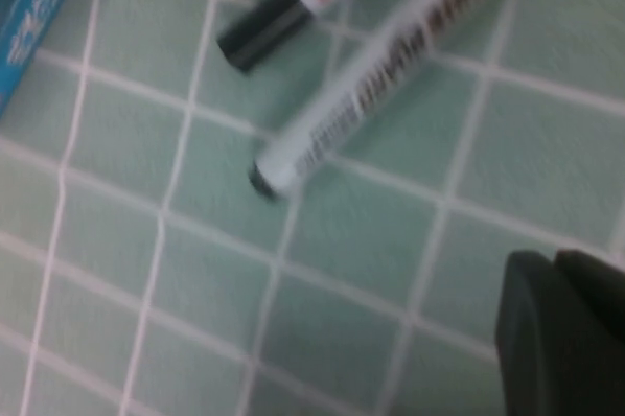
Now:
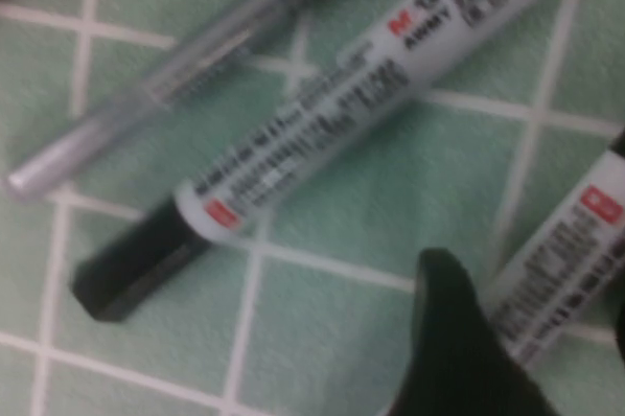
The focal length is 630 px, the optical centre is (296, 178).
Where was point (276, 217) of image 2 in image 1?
[353, 5]
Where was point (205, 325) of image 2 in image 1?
[298, 86]
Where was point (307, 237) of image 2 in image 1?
[374, 21]
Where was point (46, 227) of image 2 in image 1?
[200, 15]
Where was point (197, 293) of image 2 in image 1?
[294, 62]
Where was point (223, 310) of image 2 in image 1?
[311, 76]
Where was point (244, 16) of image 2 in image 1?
out of view
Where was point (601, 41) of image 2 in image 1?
out of view
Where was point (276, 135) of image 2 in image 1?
out of view
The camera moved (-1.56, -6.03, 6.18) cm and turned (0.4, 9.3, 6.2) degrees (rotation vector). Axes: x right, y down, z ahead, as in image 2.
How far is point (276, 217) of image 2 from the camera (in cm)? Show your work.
Match in image 1: (353, 5)
Lens distortion: small
Without the rotation = (353, 5) rotated by (-0.4, -9.3, -6.2) degrees = (232, 10)
Shift in y = 10 - 217 = -207 px
Pixels from centre = 10 - 178 = -168 px
Depth = (focal length * move down - pixels from centre * move ahead) / shift = (630 * (-6.03) - (-168) * 6.18) / (-207) = (-3798.9 - (-1038.24)) / (-207) = -2760.66 / (-207) = 13.3 cm
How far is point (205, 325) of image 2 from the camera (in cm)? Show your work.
Match in image 1: (298, 86)
Lens distortion: small
Without the rotation = (298, 86) rotated by (-0.4, -9.3, -6.2) degrees = (185, 95)
Shift in y = 95 - 325 = -230 px
Pixels from centre = 95 - 178 = -83 px
Depth = (focal length * move down - pixels from centre * move ahead) / shift = (630 * (-6.03) - (-83) * 6.18) / (-230) = (-3798.9 - (-512.94)) / (-230) = -3285.96 / (-230) = 14.3 cm
